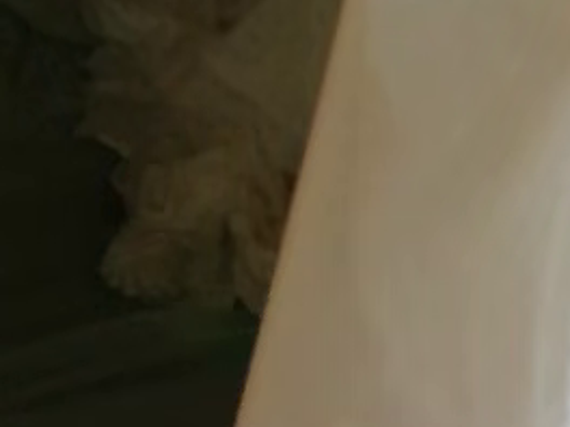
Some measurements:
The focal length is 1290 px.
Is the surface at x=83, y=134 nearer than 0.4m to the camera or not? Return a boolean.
false
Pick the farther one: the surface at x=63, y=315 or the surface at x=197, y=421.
the surface at x=63, y=315
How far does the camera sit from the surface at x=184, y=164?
0.833m
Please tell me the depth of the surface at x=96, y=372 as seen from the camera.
0.698m
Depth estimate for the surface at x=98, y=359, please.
0.716m
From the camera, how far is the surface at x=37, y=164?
0.765m
